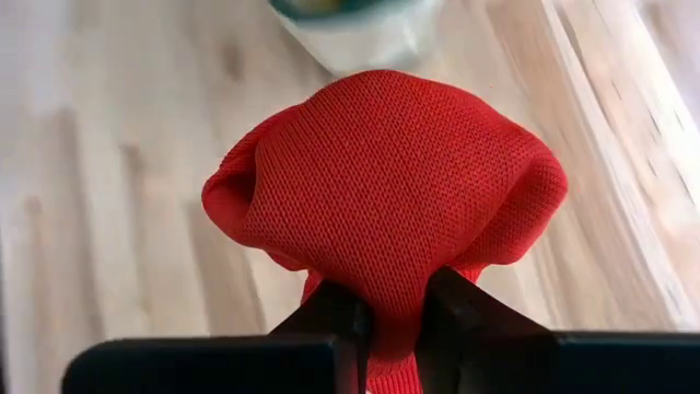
Q1. Tell me how far it is between the spot at <324, 310> and the spot at <471, 163>. (Unit: inches) Format: JSON
A1. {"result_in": 1.8}

Q2. So how far is the spot at <293, 137> from the spot at <661, 114>? (Unit: inches) Format: JSON
A2. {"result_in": 10.4}

Q3. Check which of the spot at <18, 313> and the spot at <293, 137> is farther from the camera. Format: JSON
A3. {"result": "spot at <18, 313>"}

Q4. how far apart the spot at <523, 49> and the spot at <18, 313>
(Unit: inches) Format: JSON
A4. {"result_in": 18.4}

Q5. From the camera's point of view, which is nearer: the spot at <471, 163> or the spot at <661, 114>? Format: JSON
A5. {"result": "spot at <471, 163>"}

